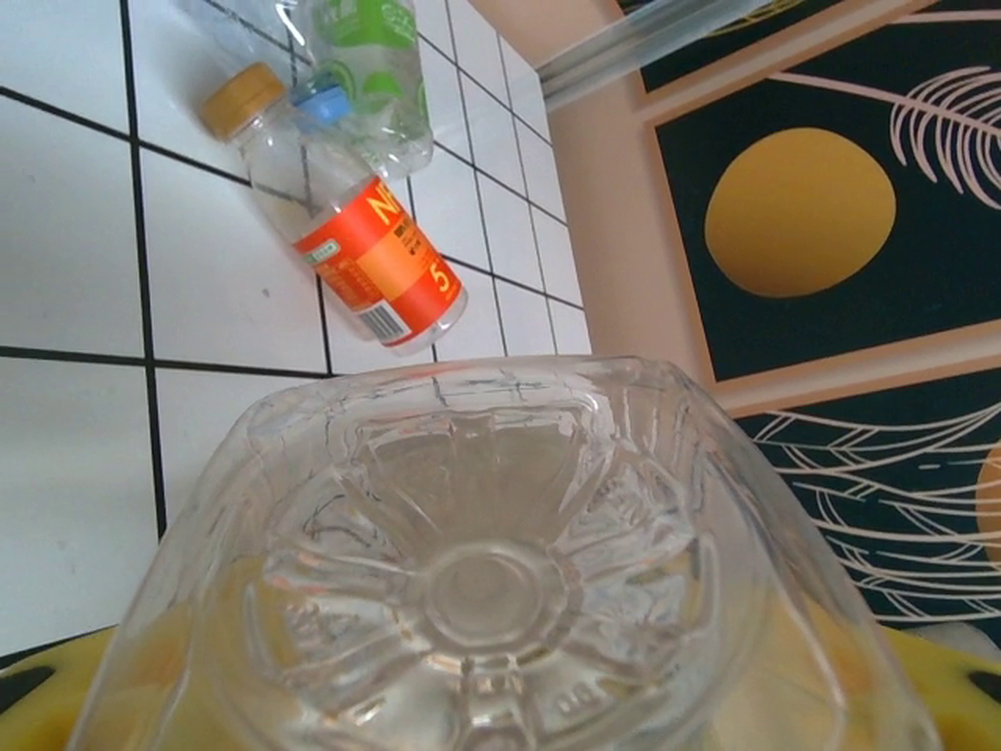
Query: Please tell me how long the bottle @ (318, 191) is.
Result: 15.6 cm
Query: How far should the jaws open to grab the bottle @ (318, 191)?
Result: 5.4 cm
